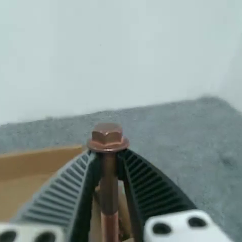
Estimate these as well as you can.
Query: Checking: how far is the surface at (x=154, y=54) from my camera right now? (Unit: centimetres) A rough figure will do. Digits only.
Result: 48
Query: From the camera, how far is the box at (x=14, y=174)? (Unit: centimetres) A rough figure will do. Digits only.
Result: 30
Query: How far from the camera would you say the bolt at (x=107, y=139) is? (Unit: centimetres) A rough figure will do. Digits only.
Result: 11
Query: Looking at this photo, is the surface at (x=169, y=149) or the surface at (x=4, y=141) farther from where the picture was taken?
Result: surface at (x=169, y=149)
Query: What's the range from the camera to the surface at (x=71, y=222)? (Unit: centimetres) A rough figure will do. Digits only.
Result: 8
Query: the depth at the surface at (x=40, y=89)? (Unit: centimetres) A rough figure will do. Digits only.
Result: 40
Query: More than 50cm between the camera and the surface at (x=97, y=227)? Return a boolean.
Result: False
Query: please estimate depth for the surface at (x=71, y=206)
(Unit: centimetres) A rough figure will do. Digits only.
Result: 8
